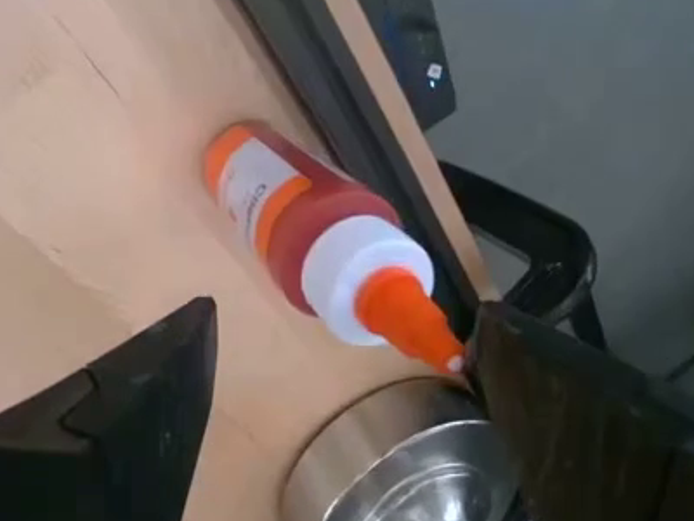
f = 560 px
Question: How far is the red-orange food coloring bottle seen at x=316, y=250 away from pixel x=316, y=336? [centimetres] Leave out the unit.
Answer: 12.9

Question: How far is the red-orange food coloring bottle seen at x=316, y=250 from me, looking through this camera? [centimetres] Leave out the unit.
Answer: 13.2

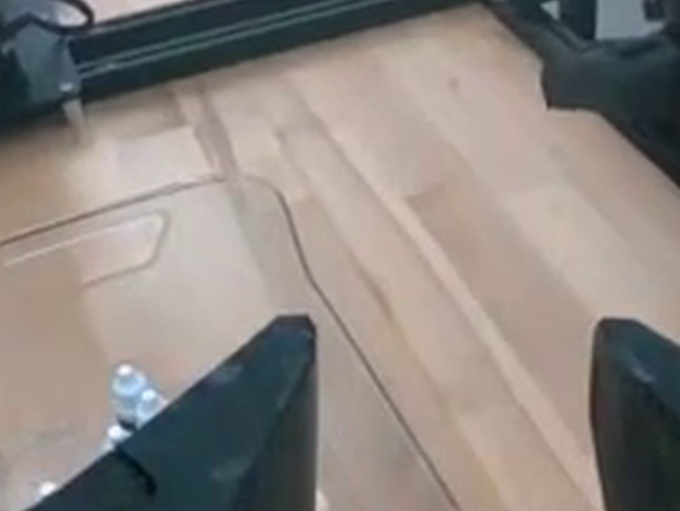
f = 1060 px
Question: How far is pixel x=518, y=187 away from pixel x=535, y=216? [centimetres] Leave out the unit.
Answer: 2.9

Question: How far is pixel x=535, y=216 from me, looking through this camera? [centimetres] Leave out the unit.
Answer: 60.3

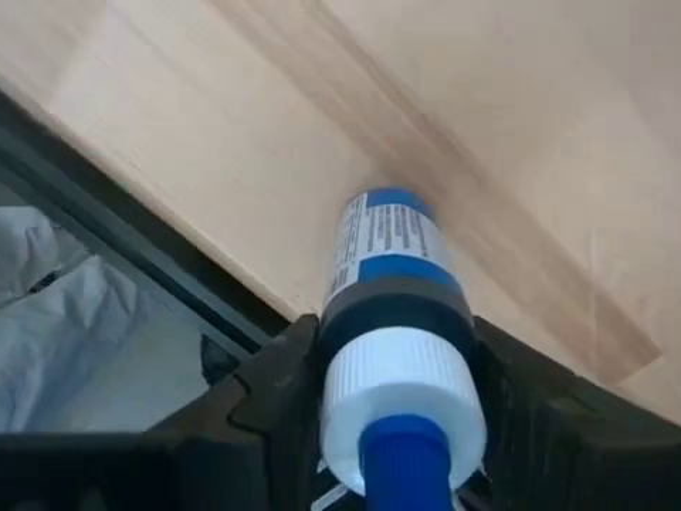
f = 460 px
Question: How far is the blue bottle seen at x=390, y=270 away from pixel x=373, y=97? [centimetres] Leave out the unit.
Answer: 7.7

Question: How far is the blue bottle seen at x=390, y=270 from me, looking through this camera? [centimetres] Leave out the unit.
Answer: 9.5

